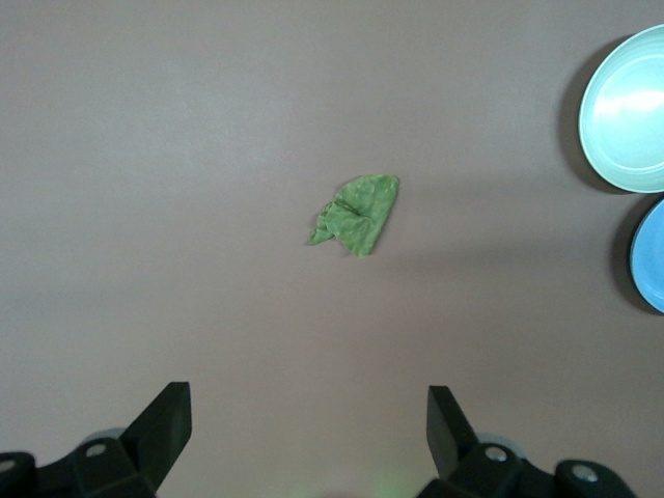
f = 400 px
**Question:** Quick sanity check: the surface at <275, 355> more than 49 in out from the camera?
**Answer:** no

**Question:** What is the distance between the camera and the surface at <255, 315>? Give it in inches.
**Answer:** I'd estimate 23.4 in.

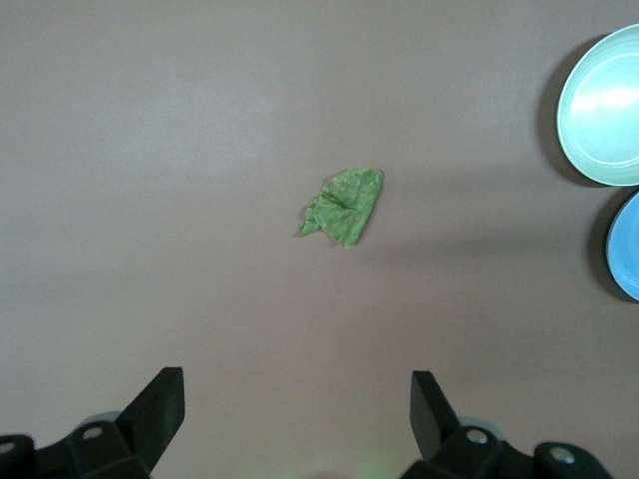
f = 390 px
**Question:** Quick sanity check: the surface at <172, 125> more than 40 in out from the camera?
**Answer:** no

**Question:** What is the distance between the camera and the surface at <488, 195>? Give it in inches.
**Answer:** I'd estimate 21.5 in.

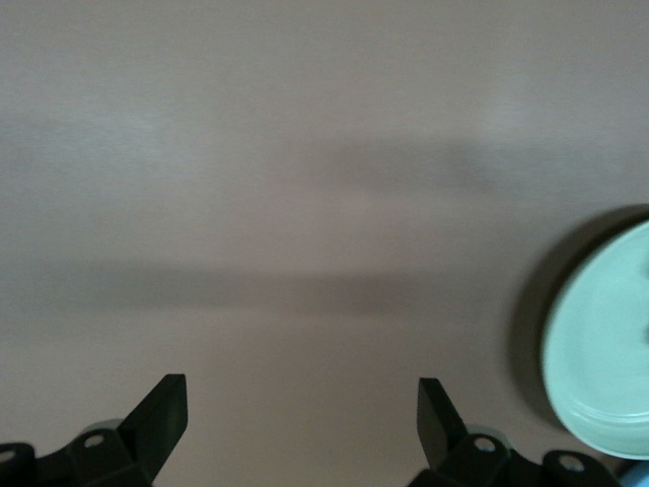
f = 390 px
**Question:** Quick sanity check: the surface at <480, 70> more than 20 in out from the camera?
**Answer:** no

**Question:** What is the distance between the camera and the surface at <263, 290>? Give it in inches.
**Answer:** I'd estimate 11.0 in.

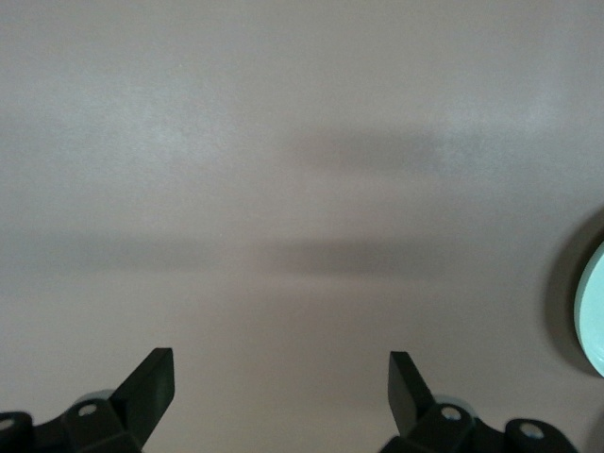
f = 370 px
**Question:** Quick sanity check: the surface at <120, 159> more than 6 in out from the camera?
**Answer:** yes

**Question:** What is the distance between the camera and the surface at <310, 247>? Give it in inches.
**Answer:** I'd estimate 12.7 in.

